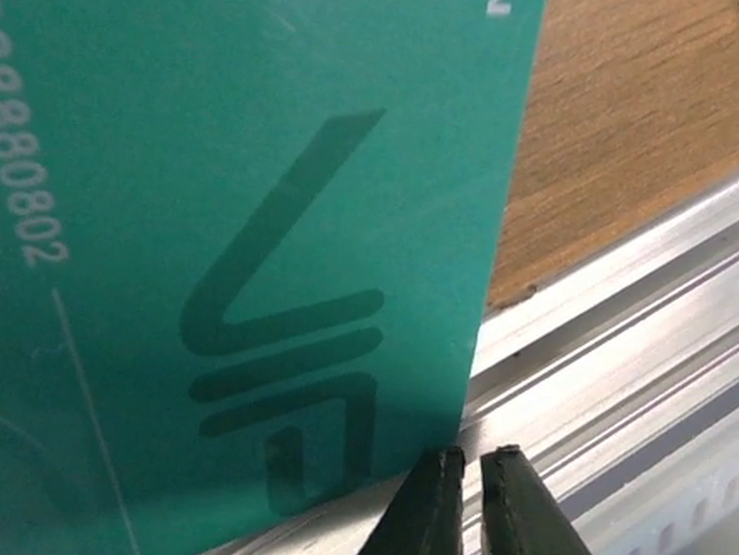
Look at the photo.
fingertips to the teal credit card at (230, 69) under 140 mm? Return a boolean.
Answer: True
